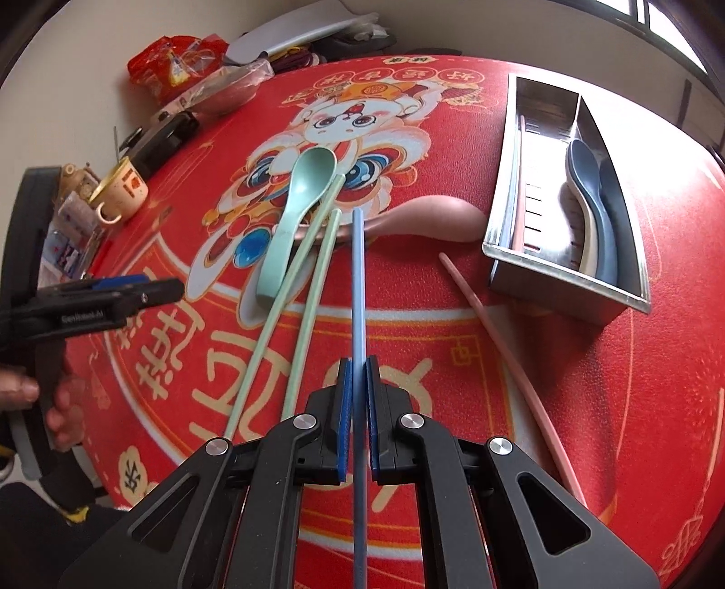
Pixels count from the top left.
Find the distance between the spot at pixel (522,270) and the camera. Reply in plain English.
The camera sees the spot at pixel (522,270) at a depth of 0.114 m.
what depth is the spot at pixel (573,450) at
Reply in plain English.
The z-distance from the camera to the spot at pixel (573,450) is 0.094 m.
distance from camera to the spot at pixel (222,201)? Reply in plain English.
The camera sees the spot at pixel (222,201) at a depth of 0.261 m.
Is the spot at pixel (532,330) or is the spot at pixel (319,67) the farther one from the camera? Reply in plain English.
Measured from the camera, the farther of the spot at pixel (532,330) and the spot at pixel (319,67) is the spot at pixel (319,67).
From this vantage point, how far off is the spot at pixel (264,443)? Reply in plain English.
The range from the camera to the spot at pixel (264,443) is 0.068 m.
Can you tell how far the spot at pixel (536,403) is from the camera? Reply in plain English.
The spot at pixel (536,403) has a depth from the camera of 0.109 m.
